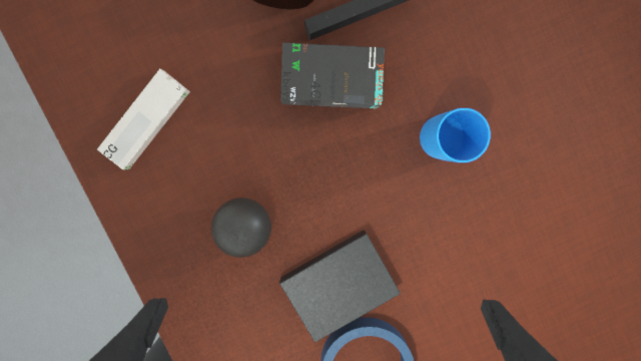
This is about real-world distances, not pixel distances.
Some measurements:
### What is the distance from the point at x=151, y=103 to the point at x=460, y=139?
Approximately 30 centimetres

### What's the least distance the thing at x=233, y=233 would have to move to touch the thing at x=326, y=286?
Approximately 4 centimetres

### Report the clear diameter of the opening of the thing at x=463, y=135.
Approximately 4 centimetres

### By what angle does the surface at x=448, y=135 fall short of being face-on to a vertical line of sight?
Approximately 0°

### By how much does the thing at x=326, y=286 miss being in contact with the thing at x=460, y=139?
Approximately 10 centimetres

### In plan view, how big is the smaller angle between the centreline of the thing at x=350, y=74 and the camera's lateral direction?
Approximately 2°

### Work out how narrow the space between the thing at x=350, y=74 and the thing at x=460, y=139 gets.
Approximately 5 centimetres

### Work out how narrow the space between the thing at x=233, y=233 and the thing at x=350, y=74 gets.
Approximately 10 centimetres

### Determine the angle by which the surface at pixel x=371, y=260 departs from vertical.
Approximately 90°

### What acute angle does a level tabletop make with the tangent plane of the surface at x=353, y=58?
Approximately 0°

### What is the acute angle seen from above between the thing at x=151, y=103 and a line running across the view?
Approximately 51°

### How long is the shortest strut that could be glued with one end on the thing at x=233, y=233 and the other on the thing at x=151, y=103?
Approximately 10 centimetres

